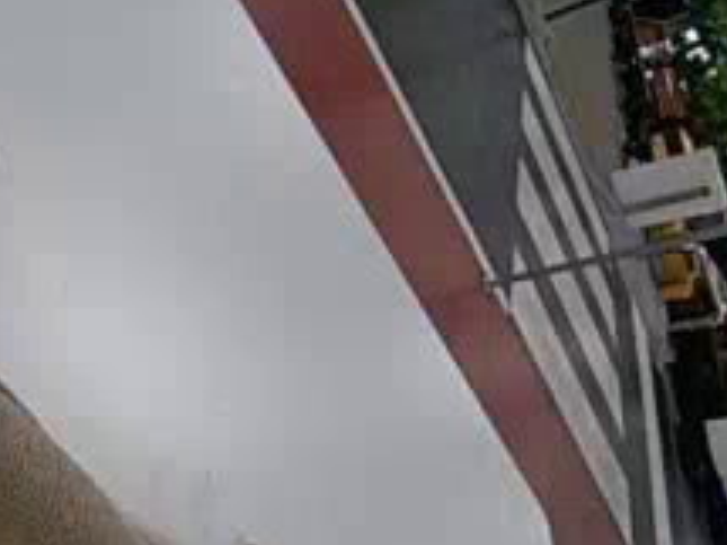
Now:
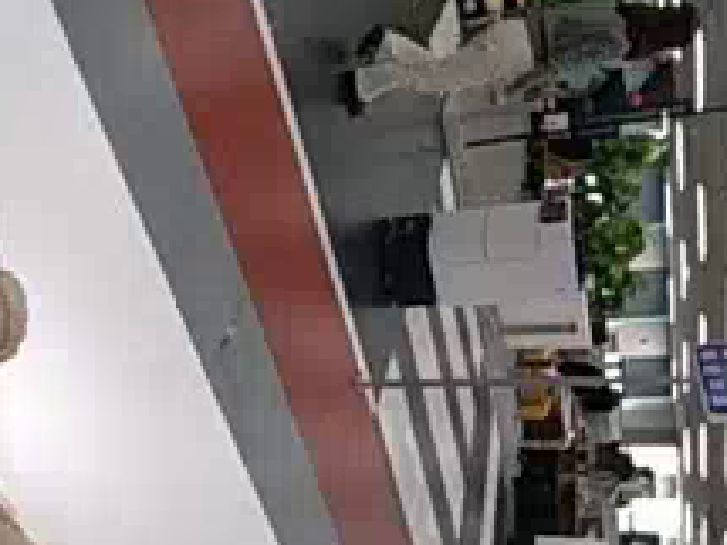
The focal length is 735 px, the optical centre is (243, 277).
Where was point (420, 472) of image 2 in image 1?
[567, 364]
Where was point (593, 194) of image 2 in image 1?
[696, 50]
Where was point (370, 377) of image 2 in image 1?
[496, 276]
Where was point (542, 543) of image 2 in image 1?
[715, 426]
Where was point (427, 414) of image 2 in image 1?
[562, 304]
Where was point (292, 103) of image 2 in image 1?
out of view
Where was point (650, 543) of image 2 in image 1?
out of view
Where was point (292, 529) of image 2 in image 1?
hidden
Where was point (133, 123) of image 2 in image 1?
hidden
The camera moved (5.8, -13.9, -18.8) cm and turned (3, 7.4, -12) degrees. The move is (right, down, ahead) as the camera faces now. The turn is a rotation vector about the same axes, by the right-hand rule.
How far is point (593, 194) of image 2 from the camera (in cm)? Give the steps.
Match in image 1: (696, 50)
Lens distortion: small
With the camera's turn undone = (696, 50) rotated by (-3, -7.4, 12) degrees = (600, 187)
Disparity in x = 600 - 593 = 7 px, too small to triangulate
Estimated depth: about 1089.0 cm
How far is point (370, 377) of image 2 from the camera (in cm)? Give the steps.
Match in image 1: (496, 276)
Lens distortion: small
With the camera's turn undone = (496, 276) rotated by (-3, -7.4, 12) degrees = (386, 355)
Disparity in y = 355 - 377 = -22 px
Pixels from centre = 355 - 277 = 78 px
Depth = (focal length * move down - pixels from centre * move ahead) / disparity = (735 * (-13.9) - 78 * (-18.8)) / (-22) = (-10216.5 - (-1466.4)) / (-22) = -8750.1 / (-22) = 397.7 cm
